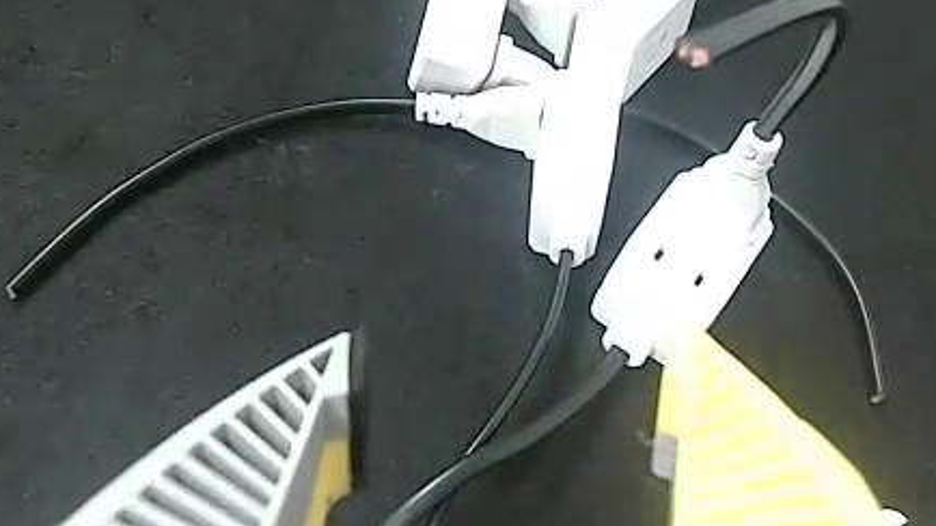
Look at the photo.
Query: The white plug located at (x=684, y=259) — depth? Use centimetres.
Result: Maybe 25.3 centimetres.
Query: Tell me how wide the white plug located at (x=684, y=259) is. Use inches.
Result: Probably around 1.1 inches.
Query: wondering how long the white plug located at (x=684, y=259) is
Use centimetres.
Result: Looks like 6.2 centimetres.
